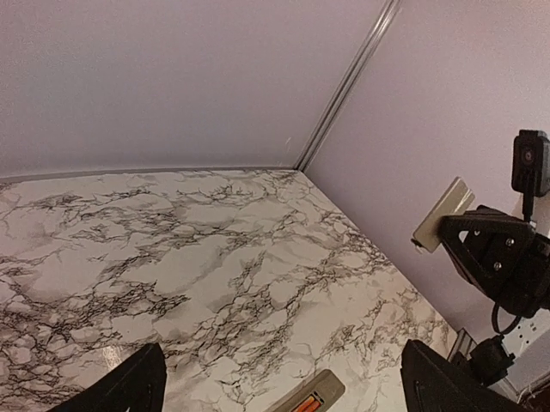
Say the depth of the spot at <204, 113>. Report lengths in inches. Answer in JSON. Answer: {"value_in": 25}
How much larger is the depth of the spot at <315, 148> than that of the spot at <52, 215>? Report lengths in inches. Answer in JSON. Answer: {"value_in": 22}
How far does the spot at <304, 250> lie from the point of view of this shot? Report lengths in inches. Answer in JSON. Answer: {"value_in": 25}
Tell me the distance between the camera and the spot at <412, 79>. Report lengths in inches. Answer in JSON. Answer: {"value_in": 27}
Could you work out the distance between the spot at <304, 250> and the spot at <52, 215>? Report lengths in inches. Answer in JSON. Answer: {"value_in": 20}
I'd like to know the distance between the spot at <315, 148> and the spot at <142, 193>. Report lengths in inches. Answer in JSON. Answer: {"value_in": 23}
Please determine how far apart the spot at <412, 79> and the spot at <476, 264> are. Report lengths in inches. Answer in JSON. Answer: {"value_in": 27}
